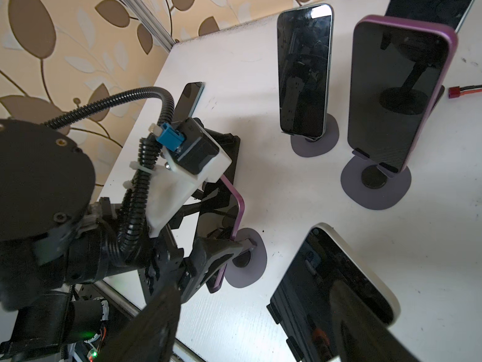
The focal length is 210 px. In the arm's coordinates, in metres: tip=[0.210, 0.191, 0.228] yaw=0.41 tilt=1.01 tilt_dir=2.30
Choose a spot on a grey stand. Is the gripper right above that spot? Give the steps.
Grey stand: at (377, 199)
Spot straight below the gripper: (306, 292)
Gap right in the image ≈ 0.079 m
Gap up in the image ≈ 0.106 m
Image right, in the arm's axes = (cos(yaw), sin(yaw)) = (cos(0.41), sin(0.41)) = (0.917, 0.399)
Image up, in the arm's axes = (-sin(yaw), cos(yaw)) = (-0.399, 0.917)
Move = gap right * image right + gap up * image up = 0.079 * (0.917, 0.399) + 0.106 * (-0.399, 0.917) = (0.030, 0.129) m
New position = tip + move = (0.210, 0.191) + (0.030, 0.129) = (0.240, 0.320) m
Length of the move = sqrt(0.030^2 + 0.129^2) = 0.132 m
Lined up (within 0.02 m)? 0.132 >= 0.02, so no
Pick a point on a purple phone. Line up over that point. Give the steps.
Purple phone: at (403, 50)
Spot straight below the gripper: (306, 292)
Gap right in the image ≈ 0.101 m
Gap up in the image ≈ 0.144 m
Image right, in the arm's axes = (cos(yaw), sin(yaw)) = (cos(0.41), sin(0.41)) = (0.917, 0.399)
Image up, in the arm's axes = (-sin(yaw), cos(yaw)) = (-0.399, 0.917)
Move = gap right * image right + gap up * image up = 0.101 * (0.917, 0.399) + 0.144 * (-0.399, 0.917) = (0.035, 0.172) m
New position = tip + move = (0.210, 0.191) + (0.035, 0.172) = (0.245, 0.363) m
Length of the move = sqrt(0.035^2 + 0.172^2) = 0.176 m
Lined up to begin with (within 0.02 m)? 0.176 >= 0.02, so no
